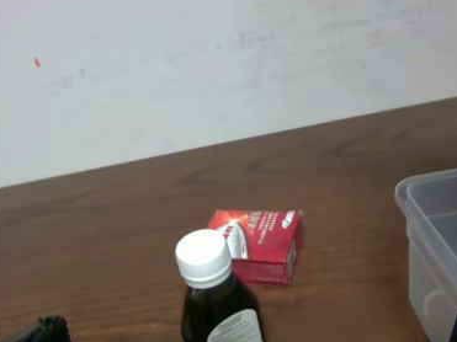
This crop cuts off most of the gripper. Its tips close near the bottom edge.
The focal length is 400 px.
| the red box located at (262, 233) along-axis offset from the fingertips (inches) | 9.0 |
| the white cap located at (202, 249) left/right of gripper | left |
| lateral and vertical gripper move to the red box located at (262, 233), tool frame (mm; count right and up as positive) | (11, -113) |
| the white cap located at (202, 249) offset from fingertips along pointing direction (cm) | 11.4 |
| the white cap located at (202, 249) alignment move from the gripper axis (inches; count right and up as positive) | (-1.0, -2.1) |
